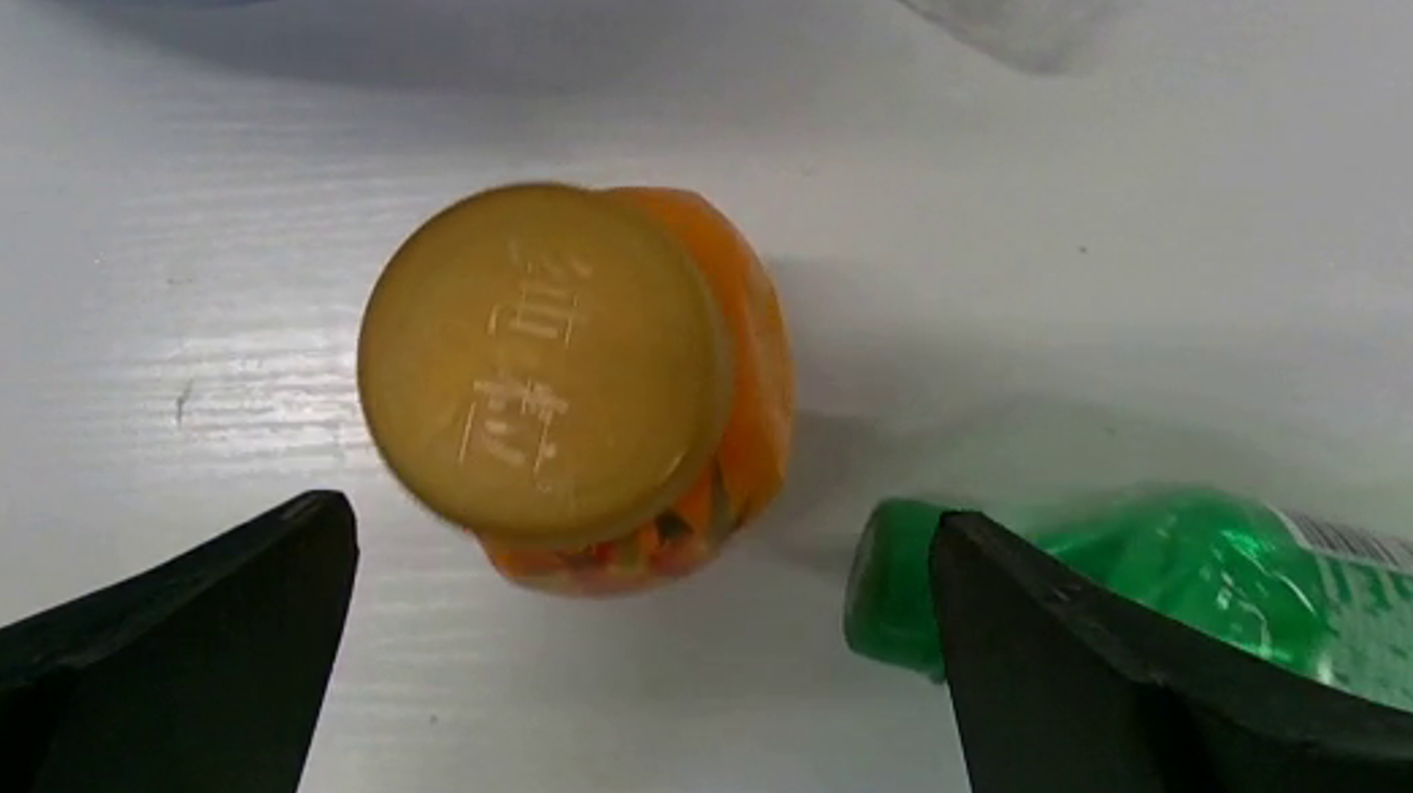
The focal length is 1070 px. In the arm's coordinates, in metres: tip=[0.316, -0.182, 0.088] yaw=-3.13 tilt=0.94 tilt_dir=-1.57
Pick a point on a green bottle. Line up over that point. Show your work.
Green bottle: at (1349, 607)
Spot straight below the gripper: (636, 532)
Error right in the image ≈ 0.112 m
Error up in the image ≈ -0.012 m
Image right, in the arm's axes = (cos(yaw), sin(yaw)) = (cos(-3.13), sin(-3.13)) = (-1.000, -0.012)
Image up, in the arm's axes = (-sin(yaw), cos(yaw)) = (0.012, -1.000)
Move = error right × image right + error up × image up = 0.112 × (-1.000, -0.012) + (-0.012) × (0.012, -1.000) = (-0.112, 0.011) m
Goal = tip + move = (0.316, -0.182) + (-0.112, 0.011) = (0.204, -0.171) m
Distance to move = √((-0.112)² + 0.011²) = 0.113 m
Lined up to begin with (within 0.02 m)? 0.113 ≥ 0.02, so no
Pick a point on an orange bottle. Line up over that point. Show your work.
Orange bottle: at (580, 369)
Spot straight below the gripper: (636, 532)
Error right in the image ≈ -0.004 m
Error up in the image ≈ 0.019 m
Image right, in the arm's axes = (cos(yaw), sin(yaw)) = (cos(-3.13), sin(-3.13)) = (-1.000, -0.012)
Image up, in the arm's axes = (-sin(yaw), cos(yaw)) = (0.012, -1.000)
Move = error right × image right + error up × image up = -0.004 × (-1.000, -0.012) + 0.019 × (0.012, -1.000) = (0.004, -0.019) m
Goal = tip + move = (0.316, -0.182) + (0.004, -0.019) = (0.320, -0.201) m
Distance to move = √(0.004² + (-0.019)²) = 0.019 m
Lined up to begin with (within 0.02 m)? 0.019 < 0.02, so yes
